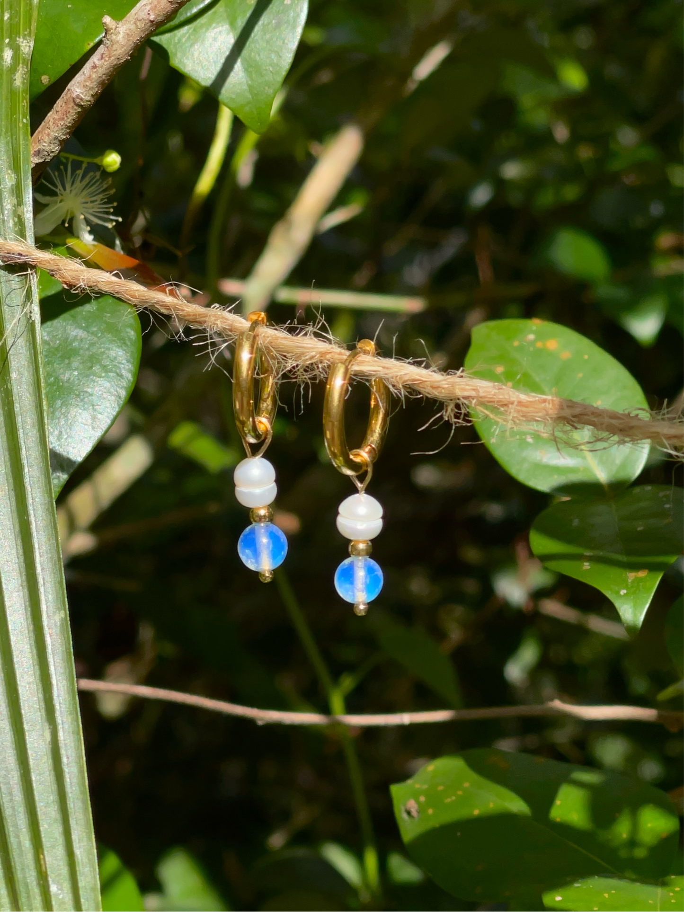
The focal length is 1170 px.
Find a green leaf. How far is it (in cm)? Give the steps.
Position in the image: (85, 374)
Opposite edges: (56, 494), (99, 297)
Apparent size = √((99 − 56)² + (494 − 297)²) = 202 px
Actual size ≈ 2.6 cm
Distance = focal length × actual size / apparent size = 1170 × 2.6 / 202 = 15.1 cm
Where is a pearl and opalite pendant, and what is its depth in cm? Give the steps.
Position in the image: (262, 529)
Opposite edges: (253, 457), (266, 582)
Apparent size = √((266 − 253)² + (582 − 457)²) = 126 px
Actual size ≈ 1.7 cm
Distance = focal length × actual size / apparent size = 1170 × 1.7 / 126 = 15.8 cm
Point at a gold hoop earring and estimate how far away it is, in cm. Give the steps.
Position in the image: (356, 462)
Opposite edges: (359, 342), (361, 613)
Apparent size = √((361 − 359)² + (613 − 342)²) = 271 px
Actual size ≈ 3.5 cm
Distance = focal length × actual size / apparent size = 1170 × 3.5 / 271 = 15.1 cm
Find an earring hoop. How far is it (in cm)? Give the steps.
Position in the image: (337, 418)
Opposite edges: (358, 343), (361, 491)
Apparent size = √((361 − 358)² + (491 − 343)²) = 148 px
Actual size ≈ 1.8 cm
Distance = focal length × actual size / apparent size = 1170 × 1.8 / 148 = 14.2 cm
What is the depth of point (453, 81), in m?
0.269
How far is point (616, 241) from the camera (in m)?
0.264
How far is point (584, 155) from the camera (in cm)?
29.6
